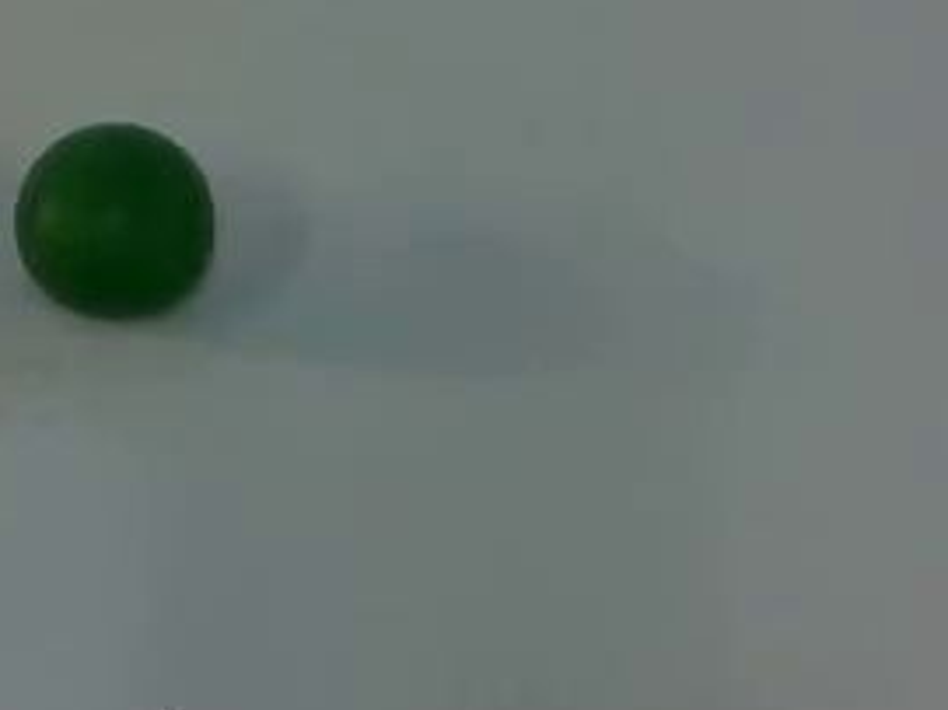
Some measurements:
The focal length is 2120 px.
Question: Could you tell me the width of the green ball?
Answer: 4.3 cm

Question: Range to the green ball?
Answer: 45.7 cm

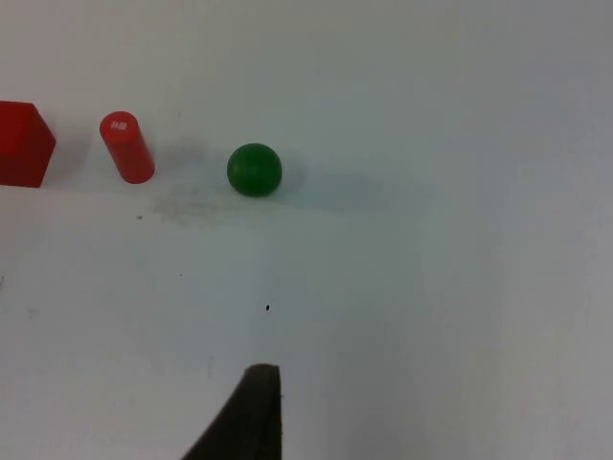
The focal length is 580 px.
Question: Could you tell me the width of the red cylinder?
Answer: 2.6 cm

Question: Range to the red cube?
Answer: 45.5 cm

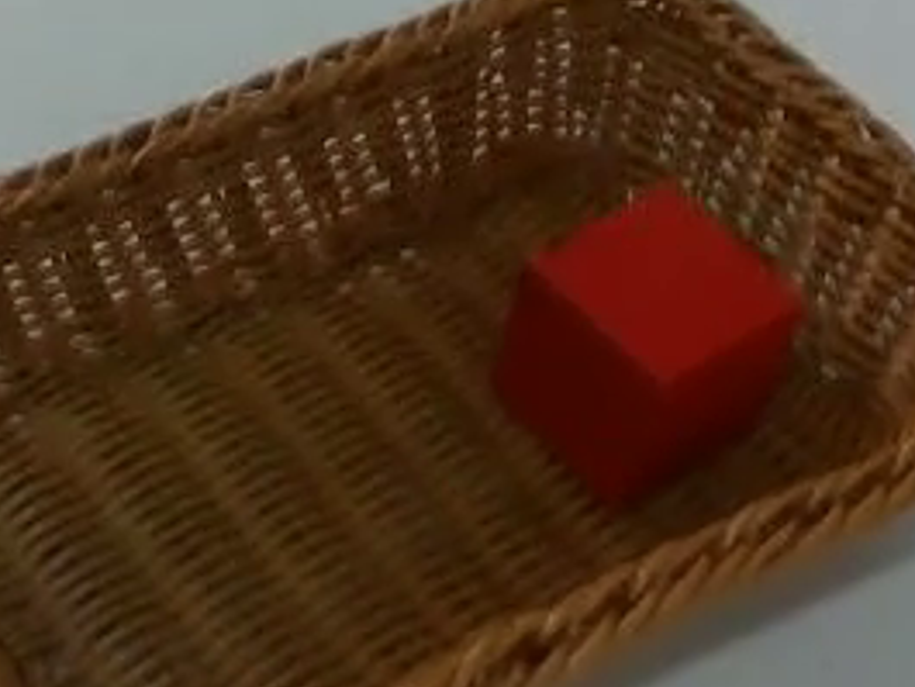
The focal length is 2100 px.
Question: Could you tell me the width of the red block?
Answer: 7.0 cm

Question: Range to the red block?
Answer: 50.0 cm

